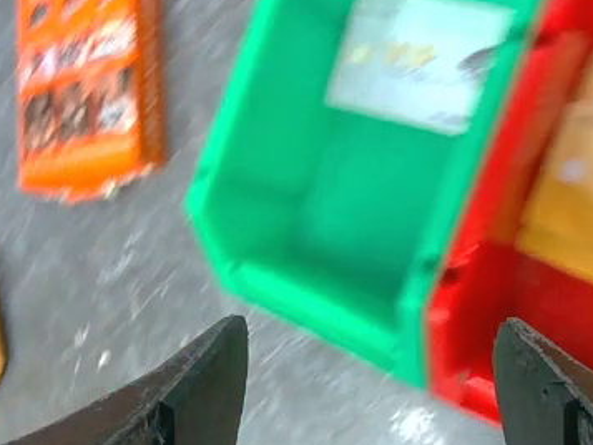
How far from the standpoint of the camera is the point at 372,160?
33.5 centimetres

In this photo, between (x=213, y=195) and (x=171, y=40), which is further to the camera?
(x=171, y=40)

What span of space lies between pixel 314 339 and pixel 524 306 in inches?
4.46

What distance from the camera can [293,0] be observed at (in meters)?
0.292

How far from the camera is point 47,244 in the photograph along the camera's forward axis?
457 millimetres

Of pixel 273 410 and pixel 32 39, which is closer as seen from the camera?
pixel 273 410

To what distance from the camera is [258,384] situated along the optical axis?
1.178 ft

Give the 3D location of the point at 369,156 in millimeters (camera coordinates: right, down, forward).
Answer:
(38, -34, 337)

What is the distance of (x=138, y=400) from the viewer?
9.9 centimetres

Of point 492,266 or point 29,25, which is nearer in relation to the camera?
point 492,266

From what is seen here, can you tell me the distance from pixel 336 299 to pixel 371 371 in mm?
54

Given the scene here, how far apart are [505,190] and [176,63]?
0.822ft

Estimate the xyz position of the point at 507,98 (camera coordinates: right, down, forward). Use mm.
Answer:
(75, -44, 226)

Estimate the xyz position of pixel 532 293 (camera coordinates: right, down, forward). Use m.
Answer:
(0.106, 0.032, 0.283)

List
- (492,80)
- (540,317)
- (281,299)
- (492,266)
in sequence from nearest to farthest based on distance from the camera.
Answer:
(492,80) < (492,266) < (540,317) < (281,299)

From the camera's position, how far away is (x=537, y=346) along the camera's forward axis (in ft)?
0.384

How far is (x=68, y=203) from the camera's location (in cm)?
45.0

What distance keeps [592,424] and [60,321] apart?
16.17 inches

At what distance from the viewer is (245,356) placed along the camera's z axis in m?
0.154

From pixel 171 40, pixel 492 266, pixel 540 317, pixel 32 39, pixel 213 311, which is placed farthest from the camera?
pixel 32 39

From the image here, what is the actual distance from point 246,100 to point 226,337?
174 millimetres

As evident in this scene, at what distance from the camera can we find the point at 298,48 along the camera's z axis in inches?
11.99

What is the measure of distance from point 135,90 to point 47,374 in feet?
0.641
